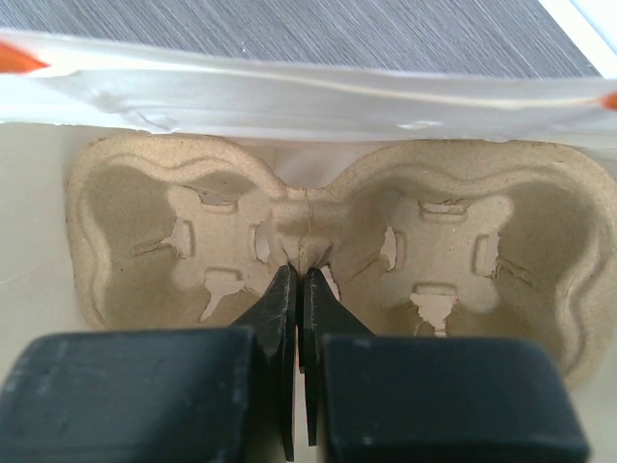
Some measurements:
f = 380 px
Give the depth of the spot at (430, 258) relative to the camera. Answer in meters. 0.168 m
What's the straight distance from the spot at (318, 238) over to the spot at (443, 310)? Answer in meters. 0.079 m
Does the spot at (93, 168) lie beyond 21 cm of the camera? No
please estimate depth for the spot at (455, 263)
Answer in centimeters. 16.8 cm
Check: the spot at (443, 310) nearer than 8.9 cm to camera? No
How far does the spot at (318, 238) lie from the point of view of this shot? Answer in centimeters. 13.5 cm
